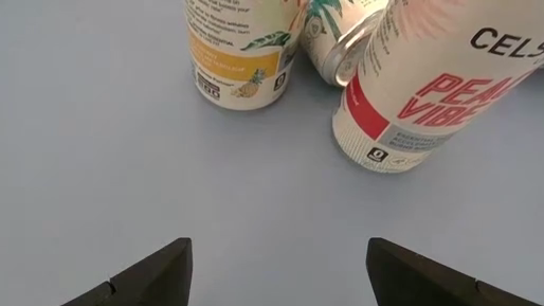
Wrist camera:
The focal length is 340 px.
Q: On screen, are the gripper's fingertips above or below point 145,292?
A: above
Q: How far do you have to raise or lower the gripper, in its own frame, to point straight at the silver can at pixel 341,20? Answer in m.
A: up: 0.078 m
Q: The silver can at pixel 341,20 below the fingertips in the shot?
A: no
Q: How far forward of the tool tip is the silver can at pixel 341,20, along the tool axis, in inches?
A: 3.6 in
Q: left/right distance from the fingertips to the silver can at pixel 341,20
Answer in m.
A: right: 0.035 m
